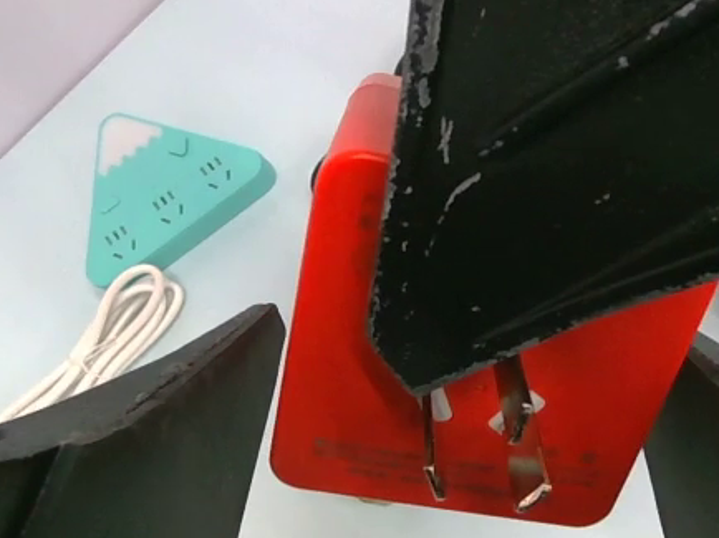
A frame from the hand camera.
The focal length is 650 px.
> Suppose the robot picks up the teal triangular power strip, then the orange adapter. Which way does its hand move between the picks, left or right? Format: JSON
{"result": "right"}
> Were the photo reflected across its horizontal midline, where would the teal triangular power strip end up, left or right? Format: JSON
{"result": "left"}
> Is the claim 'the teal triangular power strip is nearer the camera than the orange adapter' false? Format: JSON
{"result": "yes"}
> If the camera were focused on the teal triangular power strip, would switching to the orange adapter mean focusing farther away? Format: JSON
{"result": "no"}
